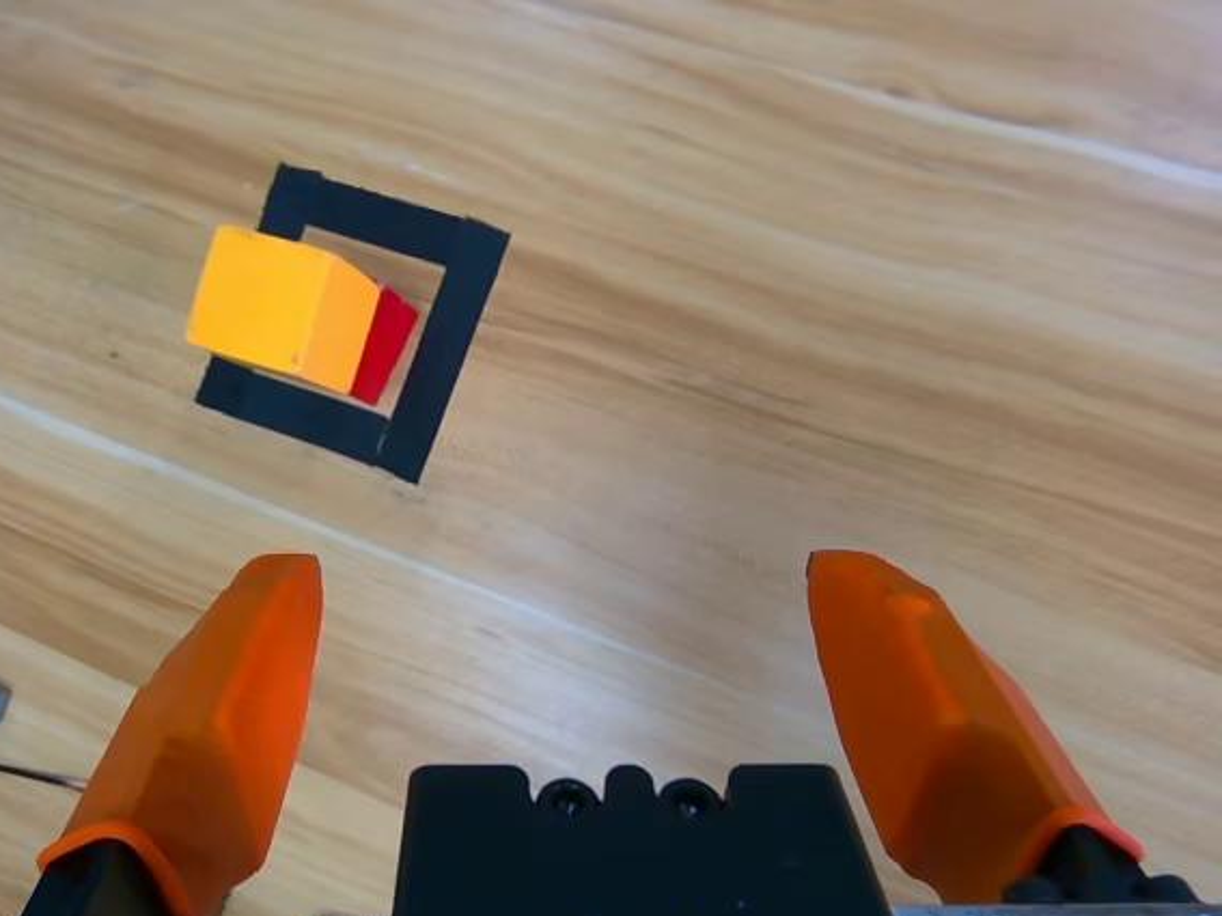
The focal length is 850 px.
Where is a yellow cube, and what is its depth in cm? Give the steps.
Location: (281, 307)
Opposite edges: (200, 279), (367, 331)
Size in pixels = √((367 − 200)² + (331 − 279)²) = 175 px
Physical size ≈ 5.3 cm
Depth = focal length × physical size / size in pixels = 850 × 5.3 / 175 = 25.7 cm
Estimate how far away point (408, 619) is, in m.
0.325
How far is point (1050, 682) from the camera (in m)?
0.284
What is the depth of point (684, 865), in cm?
6.8
